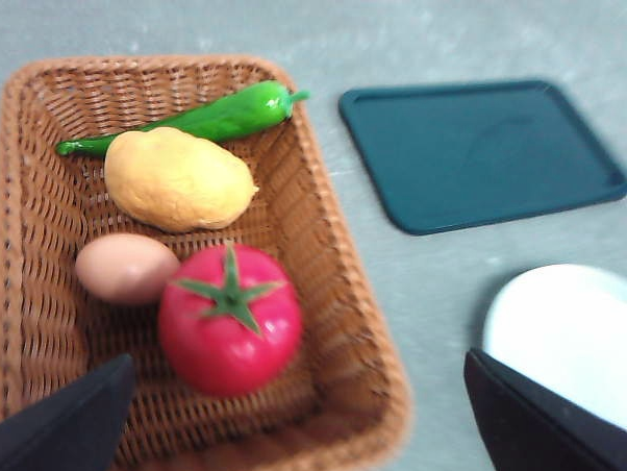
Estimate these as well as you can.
Query: How much farther forward along the gripper's pointing direction is the pale egg than the fingertips, in centimeters?
Result: 14.8
Query: What two moves in the plane at right angles to the fingers would put the TCP in line with the green chili pepper, in centimeters?
Result: left by 7.3, up by 4.0
Query: Am I supposed to move up or down in my camera frame to point at the yellow-orange fruit?
Result: up
Query: Is the TCP nearer the wicker basket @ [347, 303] or the tomato?
Result: tomato
Query: What lateral offset do the fingertips have to make up to be aligned with the pale egg, in centimeters?
Result: left by 10.3
